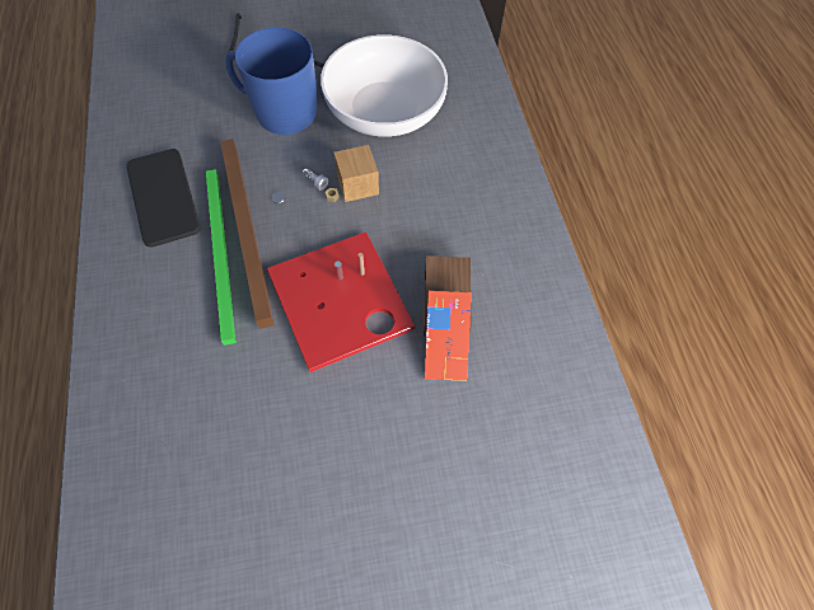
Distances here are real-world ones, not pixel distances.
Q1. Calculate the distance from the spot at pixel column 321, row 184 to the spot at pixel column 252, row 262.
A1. 15 centimetres

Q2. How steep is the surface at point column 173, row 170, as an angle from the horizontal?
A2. 0 deg

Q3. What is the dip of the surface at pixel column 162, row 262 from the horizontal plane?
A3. 0 deg

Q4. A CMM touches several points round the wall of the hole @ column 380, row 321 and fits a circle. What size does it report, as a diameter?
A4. 3 centimetres

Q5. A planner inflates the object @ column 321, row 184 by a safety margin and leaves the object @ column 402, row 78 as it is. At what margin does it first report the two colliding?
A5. 8 centimetres

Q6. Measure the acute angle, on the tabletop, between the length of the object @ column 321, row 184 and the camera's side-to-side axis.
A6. 38 deg

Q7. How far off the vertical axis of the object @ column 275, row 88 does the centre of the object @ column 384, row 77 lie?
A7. 14 centimetres

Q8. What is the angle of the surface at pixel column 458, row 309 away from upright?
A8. 59 deg

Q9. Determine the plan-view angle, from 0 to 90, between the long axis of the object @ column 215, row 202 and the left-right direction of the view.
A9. 77 deg

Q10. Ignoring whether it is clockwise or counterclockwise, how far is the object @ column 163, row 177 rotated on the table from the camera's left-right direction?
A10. 69 deg

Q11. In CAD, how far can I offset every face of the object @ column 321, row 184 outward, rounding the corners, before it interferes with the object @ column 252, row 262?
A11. 8 centimetres

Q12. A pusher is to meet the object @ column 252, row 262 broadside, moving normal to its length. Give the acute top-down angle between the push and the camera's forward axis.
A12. 74 deg

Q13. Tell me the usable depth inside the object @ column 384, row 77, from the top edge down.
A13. 5 centimetres

